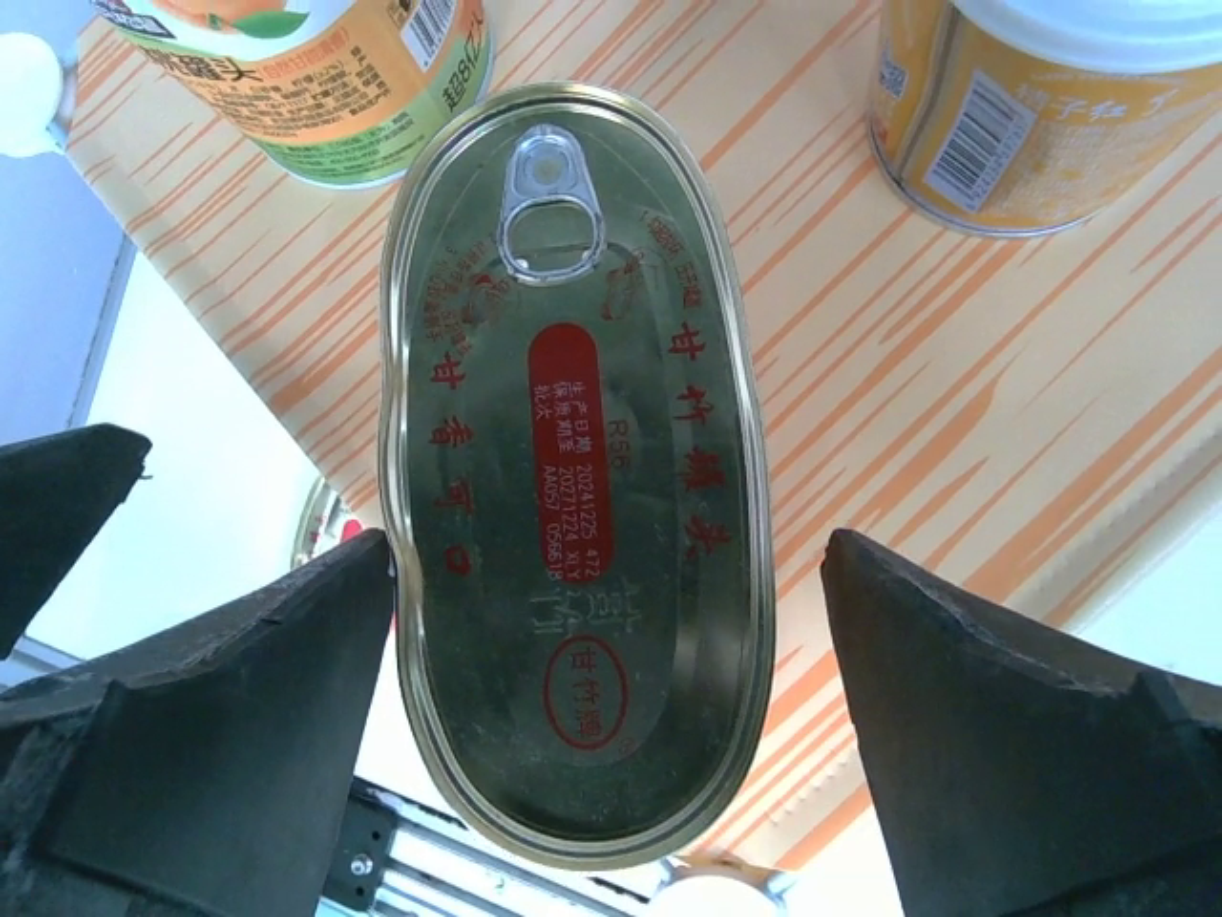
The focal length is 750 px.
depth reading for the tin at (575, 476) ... 14 centimetres.
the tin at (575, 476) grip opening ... 7 centimetres.
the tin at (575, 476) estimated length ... 15 centimetres.
